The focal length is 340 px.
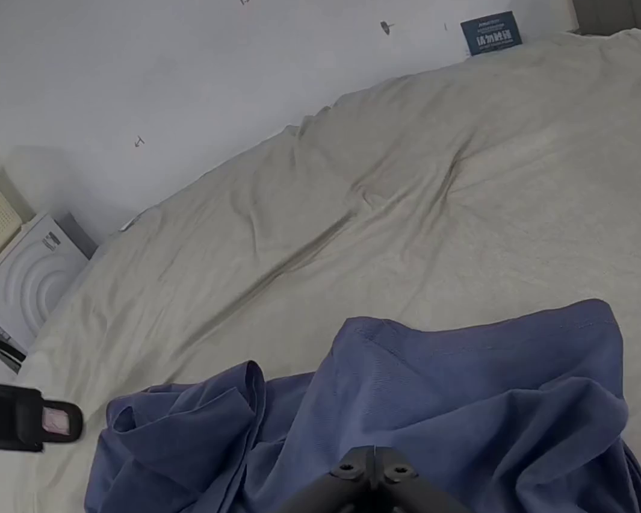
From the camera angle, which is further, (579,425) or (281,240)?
(281,240)

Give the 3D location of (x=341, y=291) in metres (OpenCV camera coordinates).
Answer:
(0.019, 0.031, 0.303)

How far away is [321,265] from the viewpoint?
1.130ft

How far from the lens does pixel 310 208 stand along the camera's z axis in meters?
0.449

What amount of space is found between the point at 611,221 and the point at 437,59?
3.098 feet

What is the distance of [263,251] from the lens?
424mm

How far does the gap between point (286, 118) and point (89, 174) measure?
953 mm

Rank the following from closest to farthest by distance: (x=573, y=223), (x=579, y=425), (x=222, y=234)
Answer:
1. (x=579, y=425)
2. (x=573, y=223)
3. (x=222, y=234)

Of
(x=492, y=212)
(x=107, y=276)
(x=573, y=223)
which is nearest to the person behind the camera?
(x=573, y=223)

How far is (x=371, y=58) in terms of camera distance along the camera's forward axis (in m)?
0.964

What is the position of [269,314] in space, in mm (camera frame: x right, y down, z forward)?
(-51, 55, 331)

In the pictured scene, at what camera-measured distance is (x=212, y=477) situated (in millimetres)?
194

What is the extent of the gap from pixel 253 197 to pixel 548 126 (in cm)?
48.2

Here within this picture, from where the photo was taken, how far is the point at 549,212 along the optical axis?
0.244 m

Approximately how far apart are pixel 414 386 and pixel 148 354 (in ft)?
1.198

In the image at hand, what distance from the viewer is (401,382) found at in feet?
0.522

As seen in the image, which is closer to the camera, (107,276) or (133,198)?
(107,276)

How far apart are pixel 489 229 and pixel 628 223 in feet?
0.391

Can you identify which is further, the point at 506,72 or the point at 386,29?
the point at 386,29

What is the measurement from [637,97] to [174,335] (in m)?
0.670

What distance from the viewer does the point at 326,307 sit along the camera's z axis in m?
0.298

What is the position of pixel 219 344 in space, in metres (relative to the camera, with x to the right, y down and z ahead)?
(-0.105, 0.087, 0.335)

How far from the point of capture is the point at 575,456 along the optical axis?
8.4 cm
